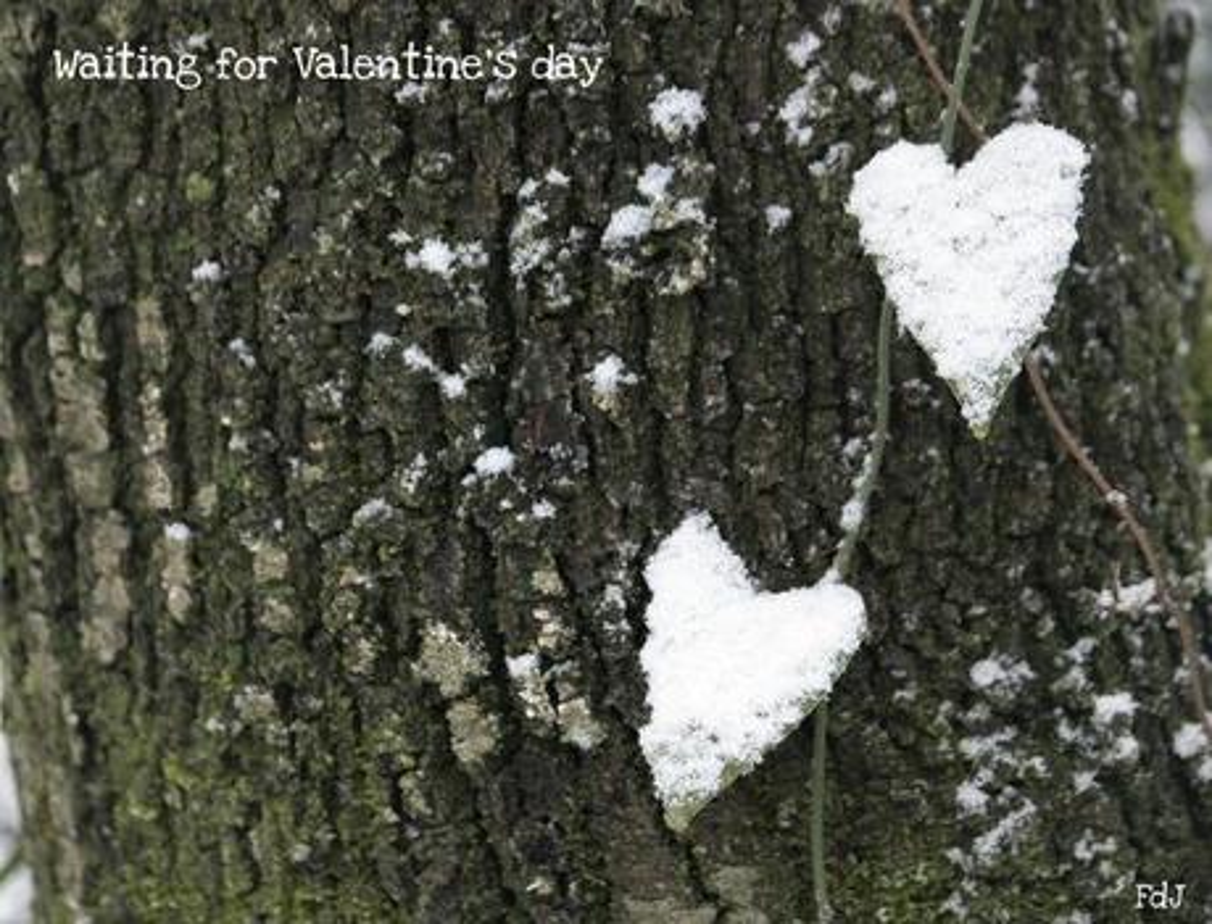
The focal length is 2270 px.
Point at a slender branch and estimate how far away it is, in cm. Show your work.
Location: (876, 446)
Edge pixels: (841, 580), (891, 306)
Span in pixels = sqrt((891 - 841)^2 + (580 - 306)^2) = 279 px
Real span: about 6.5 cm
Distance = focal length * real span / span in pixels = 2270 * 6.5 / 279 = 52.9 cm
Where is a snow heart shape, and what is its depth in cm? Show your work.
Location: (731, 664)
Edge pixels: (678, 830), (744, 567)
Span in pixels = sqrt((744 - 678)^2 + (830 - 567)^2) = 271 px
Real span: about 6.1 cm
Distance = focal length * real span / span in pixels = 2270 * 6.1 / 271 = 51.1 cm
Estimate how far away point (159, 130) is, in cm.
54.2
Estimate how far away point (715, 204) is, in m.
0.526
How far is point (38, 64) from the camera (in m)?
0.550
